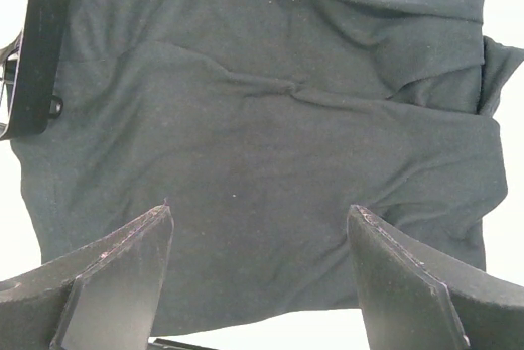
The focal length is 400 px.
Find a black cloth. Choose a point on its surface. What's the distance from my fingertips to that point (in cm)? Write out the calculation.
Where the fingertips would meet: pixel (258, 214), depth ≈ 14.9 cm
Black cloth: pixel (269, 93), depth ≈ 29.0 cm
Ahead = object depth − fingertip depth = 29.0 − 14.9 = 14.1 cm
Right of the fingertips ≈ 0.7 cm
Down from the fingertips ≈ -7.1 cm
Straight-line distance = √(ahead² + right² + down²) = √(14.1² + 0.7² + (-7.1)²) = 15.8 cm
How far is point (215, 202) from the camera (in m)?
0.302
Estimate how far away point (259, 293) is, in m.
0.307
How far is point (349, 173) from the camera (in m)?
0.292
